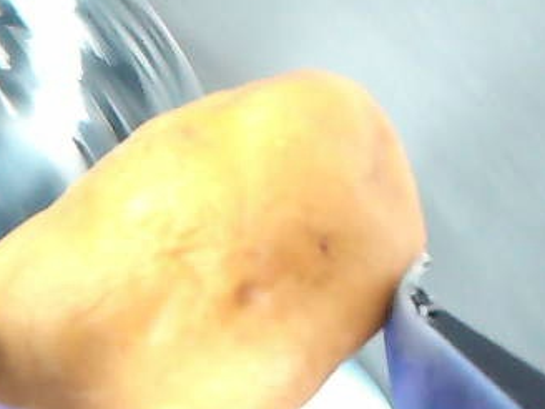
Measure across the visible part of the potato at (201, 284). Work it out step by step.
Actual size ≈ 5.0 cm
Edge pixels: (101, 161), (300, 406)
Size in pixels = √((300 − 101)² + (406 − 161)²) = 316 px
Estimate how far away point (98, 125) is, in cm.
45.7
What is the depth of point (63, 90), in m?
0.45
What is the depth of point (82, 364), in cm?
11.0
